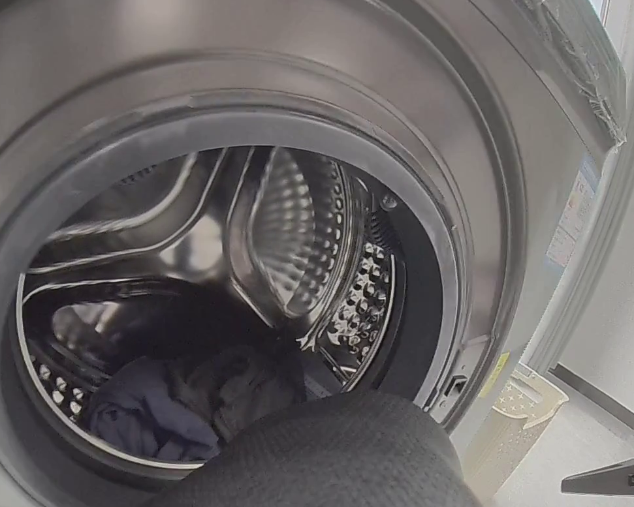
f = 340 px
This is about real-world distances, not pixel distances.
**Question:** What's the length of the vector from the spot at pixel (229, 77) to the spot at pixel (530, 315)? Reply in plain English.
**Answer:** A string stretched from the spot at pixel (229, 77) to the spot at pixel (530, 315) would measure 34.3 cm.

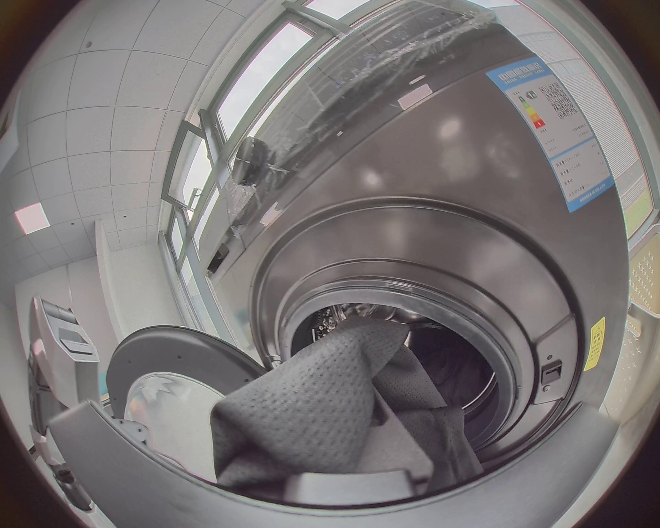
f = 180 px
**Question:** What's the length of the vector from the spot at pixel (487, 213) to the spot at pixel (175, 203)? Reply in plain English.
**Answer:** A string stretched from the spot at pixel (487, 213) to the spot at pixel (175, 203) would measure 273.3 cm.

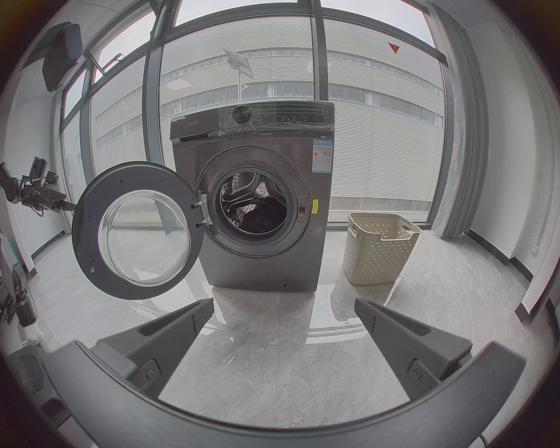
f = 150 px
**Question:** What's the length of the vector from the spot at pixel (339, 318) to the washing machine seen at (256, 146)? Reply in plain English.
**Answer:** A string stretched from the spot at pixel (339, 318) to the washing machine seen at (256, 146) would measure 79.0 cm.

